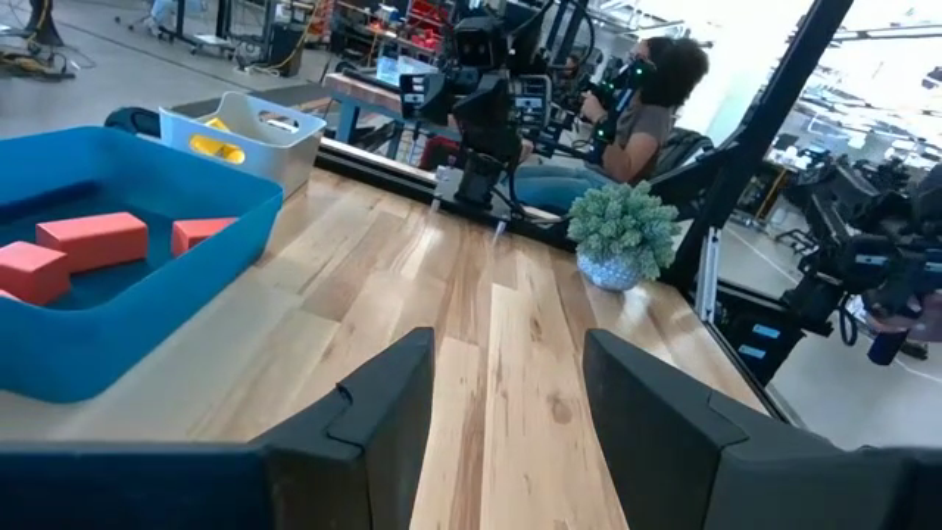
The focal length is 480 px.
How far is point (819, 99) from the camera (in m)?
3.615
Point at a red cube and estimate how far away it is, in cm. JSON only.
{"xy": [103, 240], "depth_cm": 35.2}
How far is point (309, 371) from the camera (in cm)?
34.1
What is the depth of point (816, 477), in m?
0.044
